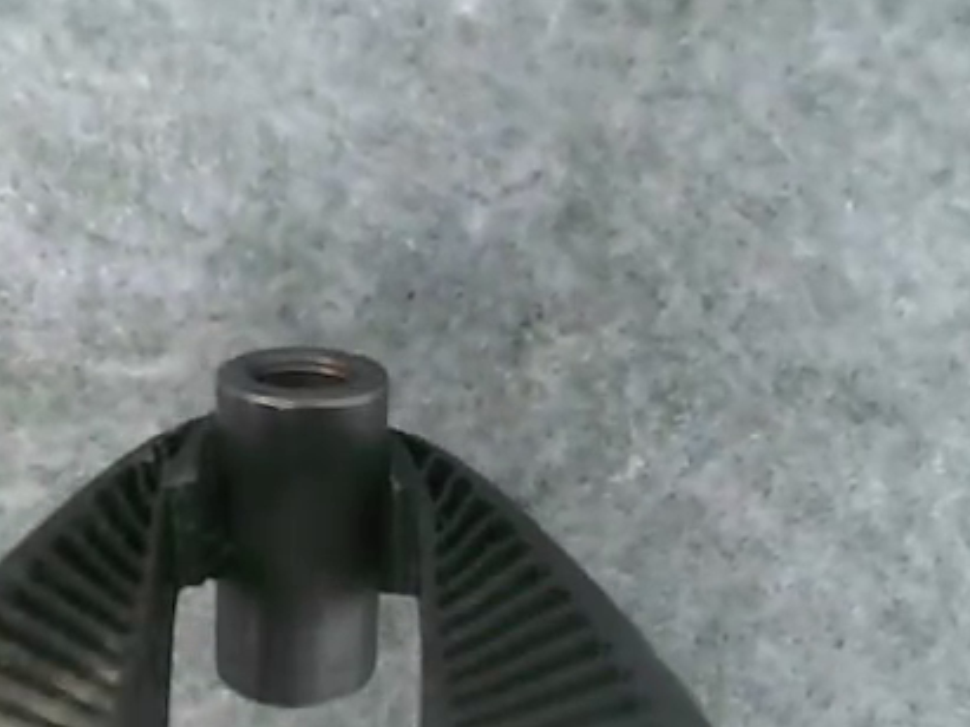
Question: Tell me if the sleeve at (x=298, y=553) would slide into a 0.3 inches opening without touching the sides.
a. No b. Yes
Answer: a

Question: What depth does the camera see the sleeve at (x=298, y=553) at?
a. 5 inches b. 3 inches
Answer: a

